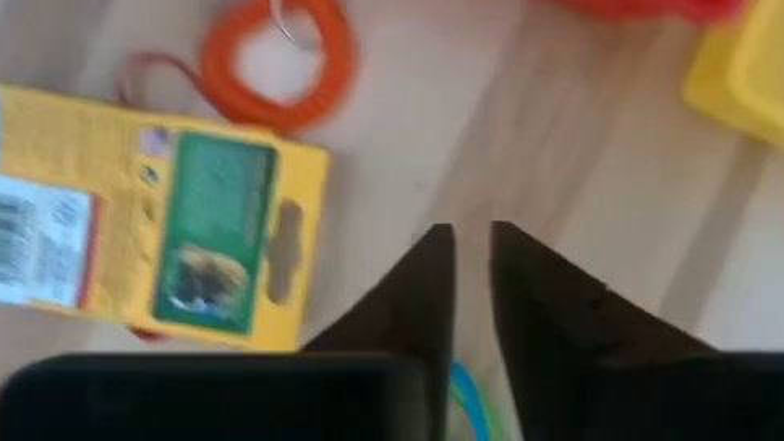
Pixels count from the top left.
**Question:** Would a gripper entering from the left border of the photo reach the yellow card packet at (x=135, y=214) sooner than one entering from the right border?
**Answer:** yes

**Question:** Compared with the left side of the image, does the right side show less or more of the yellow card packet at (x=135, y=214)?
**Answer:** less

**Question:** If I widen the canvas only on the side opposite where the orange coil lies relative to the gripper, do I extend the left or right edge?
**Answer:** right

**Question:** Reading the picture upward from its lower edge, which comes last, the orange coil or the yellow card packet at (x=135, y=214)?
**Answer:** the orange coil

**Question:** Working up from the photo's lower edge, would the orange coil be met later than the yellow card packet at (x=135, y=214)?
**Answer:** yes

